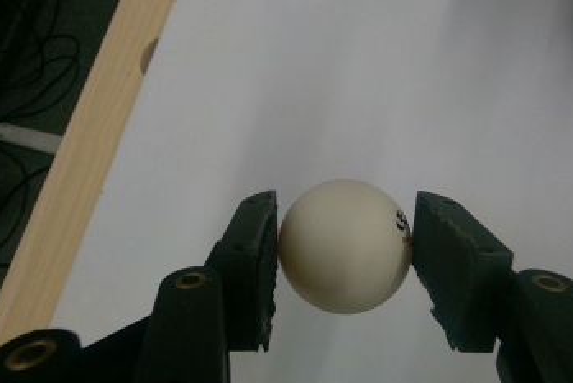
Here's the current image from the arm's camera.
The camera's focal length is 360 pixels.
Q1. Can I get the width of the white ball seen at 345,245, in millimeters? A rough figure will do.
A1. 34

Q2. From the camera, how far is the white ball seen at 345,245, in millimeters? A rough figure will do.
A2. 83

